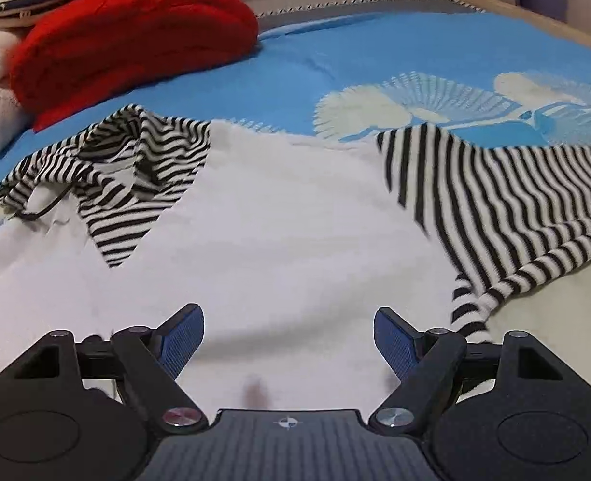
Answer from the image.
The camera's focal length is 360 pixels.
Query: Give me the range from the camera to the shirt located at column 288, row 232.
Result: 0.274 m
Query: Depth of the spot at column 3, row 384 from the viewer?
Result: 0.054 m
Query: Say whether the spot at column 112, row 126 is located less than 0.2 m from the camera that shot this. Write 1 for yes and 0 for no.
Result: 0
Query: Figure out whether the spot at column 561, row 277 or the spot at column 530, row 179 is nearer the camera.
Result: The spot at column 561, row 277
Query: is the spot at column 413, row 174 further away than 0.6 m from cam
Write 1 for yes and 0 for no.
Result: 0
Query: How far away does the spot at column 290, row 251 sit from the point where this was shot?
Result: 0.260 m
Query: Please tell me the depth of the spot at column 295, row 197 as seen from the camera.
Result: 0.303 m
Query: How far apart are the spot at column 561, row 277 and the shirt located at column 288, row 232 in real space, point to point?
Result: 0.217 m
